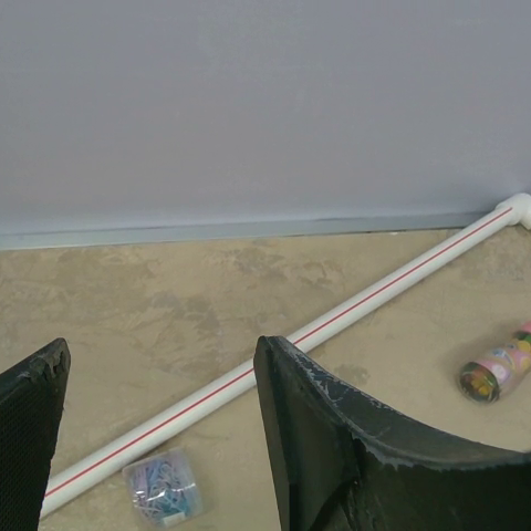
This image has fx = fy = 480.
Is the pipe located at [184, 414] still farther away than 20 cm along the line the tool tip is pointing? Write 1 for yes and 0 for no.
0
